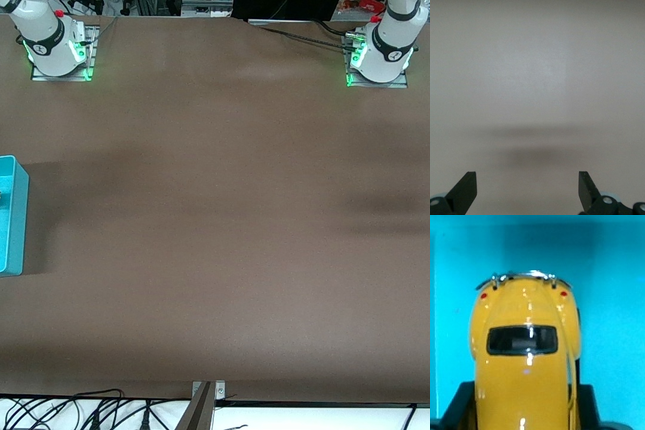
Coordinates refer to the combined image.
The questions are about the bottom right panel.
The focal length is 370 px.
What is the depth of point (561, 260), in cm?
23.3
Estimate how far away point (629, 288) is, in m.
0.223
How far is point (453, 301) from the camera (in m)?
0.253
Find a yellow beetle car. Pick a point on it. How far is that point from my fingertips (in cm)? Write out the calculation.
Where the fingertips would meet: at (528, 406), depth ≈ 16.4 cm
Yellow beetle car: at (523, 384), depth ≈ 14.0 cm
Forward = object depth - fingertip depth = 14.0 - 16.4 = -2.4 cm
Right of the fingertips ≈ 0.0 cm
Down from the fingertips ≈ -1.7 cm
Straight-line distance = sqrt(forward^2 + right^2 + down^2) = sqrt((-2.4)^2 + 0.0^2 + (-1.7)^2) = 2.9 cm
